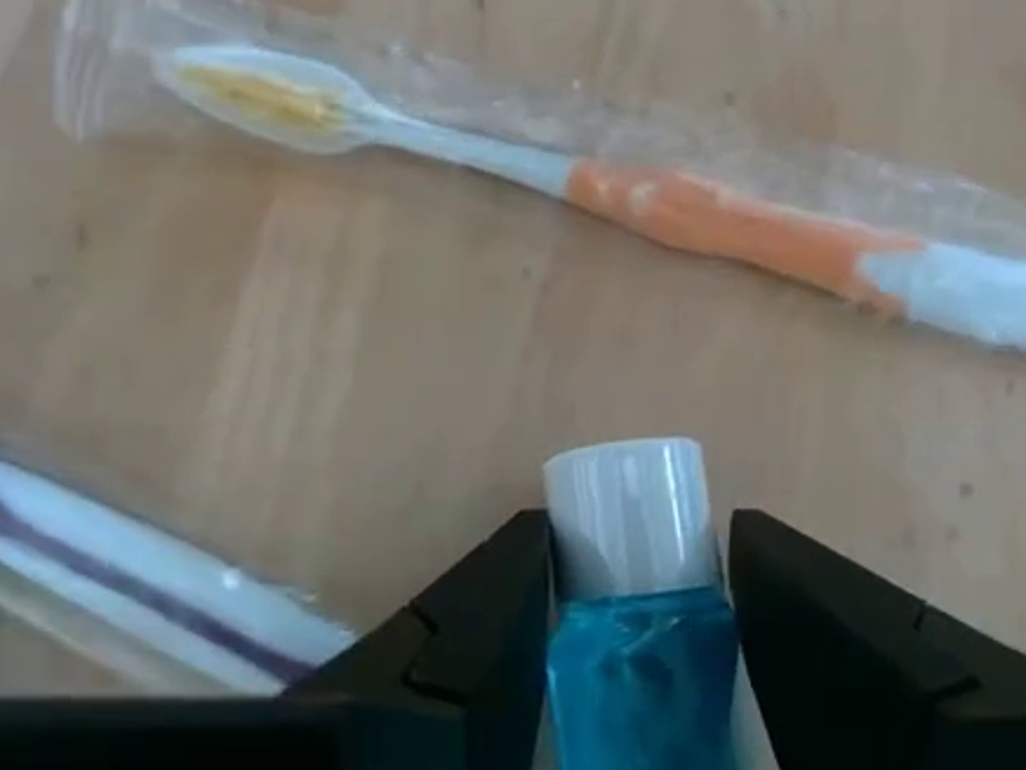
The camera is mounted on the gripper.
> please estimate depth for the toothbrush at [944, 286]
It's about 12.8 cm away.
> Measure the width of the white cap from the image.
roughly 2.0 cm
